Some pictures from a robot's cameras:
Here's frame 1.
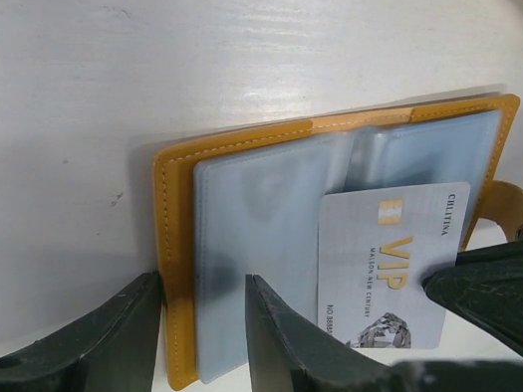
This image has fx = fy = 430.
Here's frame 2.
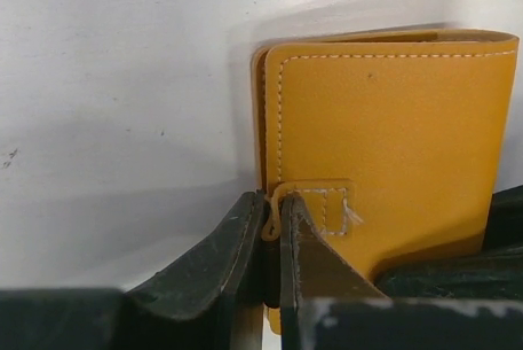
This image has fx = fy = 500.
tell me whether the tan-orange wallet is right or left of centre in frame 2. Right
